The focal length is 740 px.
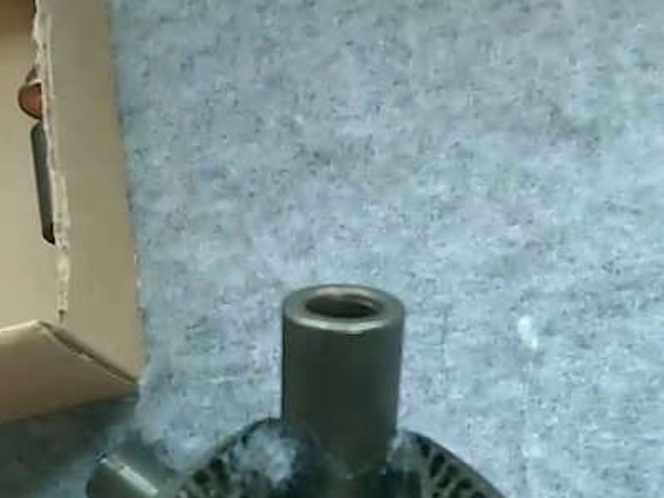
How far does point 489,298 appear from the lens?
196mm

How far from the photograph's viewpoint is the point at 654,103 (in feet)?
0.688

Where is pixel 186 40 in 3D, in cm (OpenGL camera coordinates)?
(-4.7, 6.7, -25.0)

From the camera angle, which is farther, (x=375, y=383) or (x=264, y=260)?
(x=264, y=260)

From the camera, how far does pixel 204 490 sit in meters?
0.105

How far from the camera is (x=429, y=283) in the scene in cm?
20.1

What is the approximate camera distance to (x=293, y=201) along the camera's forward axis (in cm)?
21.9

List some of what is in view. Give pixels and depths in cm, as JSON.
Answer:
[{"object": "sleeve", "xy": [345, 363], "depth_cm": 10.3}]

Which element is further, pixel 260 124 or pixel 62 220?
pixel 260 124

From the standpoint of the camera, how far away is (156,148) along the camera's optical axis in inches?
9.29

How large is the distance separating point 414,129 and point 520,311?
2.50 inches

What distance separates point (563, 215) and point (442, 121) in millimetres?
46

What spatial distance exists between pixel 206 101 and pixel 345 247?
0.224 feet

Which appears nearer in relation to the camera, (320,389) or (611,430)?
(320,389)

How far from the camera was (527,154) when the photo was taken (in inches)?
8.29

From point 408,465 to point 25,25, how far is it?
8.61 inches

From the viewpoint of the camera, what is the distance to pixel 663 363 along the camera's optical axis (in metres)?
0.181

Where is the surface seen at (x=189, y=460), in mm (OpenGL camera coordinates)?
(-37, -55, -194)
